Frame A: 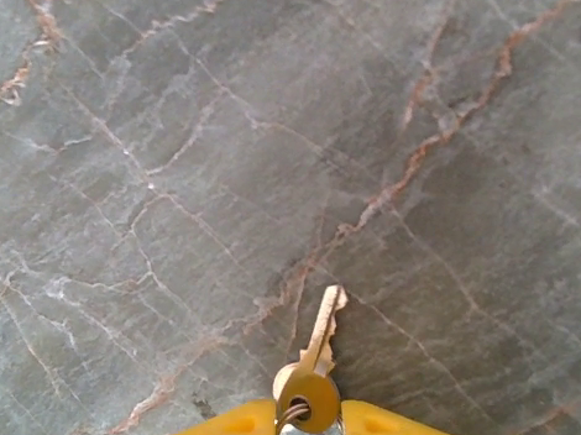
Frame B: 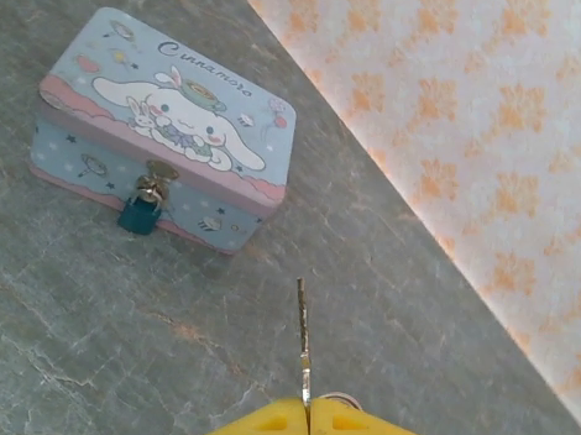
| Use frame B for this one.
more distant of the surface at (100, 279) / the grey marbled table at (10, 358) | the surface at (100, 279) |
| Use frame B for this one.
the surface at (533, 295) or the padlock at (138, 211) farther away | the surface at (533, 295) |
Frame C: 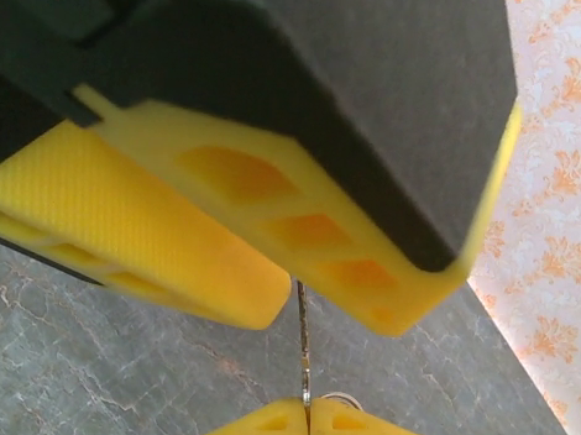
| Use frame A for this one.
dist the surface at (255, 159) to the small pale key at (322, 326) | 3.2 centimetres |
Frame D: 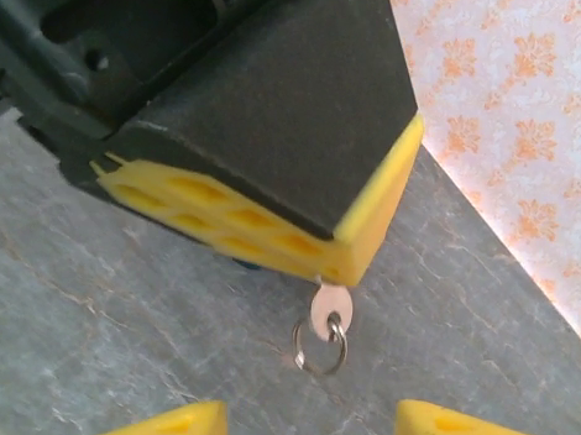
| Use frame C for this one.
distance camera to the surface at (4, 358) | 27.6 centimetres |
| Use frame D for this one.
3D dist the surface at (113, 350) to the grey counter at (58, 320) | 4.1 centimetres |
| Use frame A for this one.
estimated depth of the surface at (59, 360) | 11.0 centimetres |
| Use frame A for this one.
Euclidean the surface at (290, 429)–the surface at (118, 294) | 4.5 centimetres |
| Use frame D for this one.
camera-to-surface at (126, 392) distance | 30.6 centimetres |
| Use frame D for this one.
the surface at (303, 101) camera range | 7.9 centimetres |
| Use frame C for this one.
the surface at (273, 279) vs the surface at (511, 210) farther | the surface at (511, 210) |
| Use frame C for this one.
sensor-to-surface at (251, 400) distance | 33.9 centimetres |
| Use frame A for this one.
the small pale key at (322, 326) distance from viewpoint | 8.7 centimetres |
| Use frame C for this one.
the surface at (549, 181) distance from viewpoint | 51.7 centimetres |
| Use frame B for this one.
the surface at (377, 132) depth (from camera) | 62.2 centimetres |
